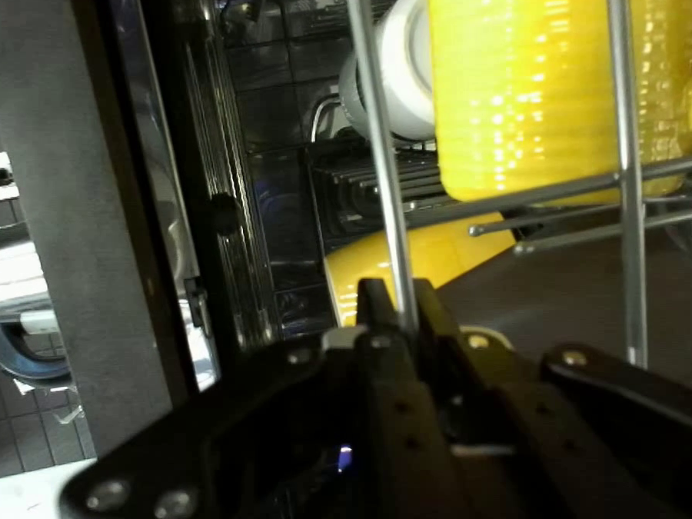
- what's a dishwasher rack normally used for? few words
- Holding dishes during washing
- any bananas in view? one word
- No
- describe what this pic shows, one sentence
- A black gripper reaches to a metal wire rack in what looks like a dishwasher, with yellow and white dishes around it.
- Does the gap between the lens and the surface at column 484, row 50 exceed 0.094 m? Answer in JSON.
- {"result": true}
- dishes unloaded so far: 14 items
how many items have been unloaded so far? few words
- 14 items
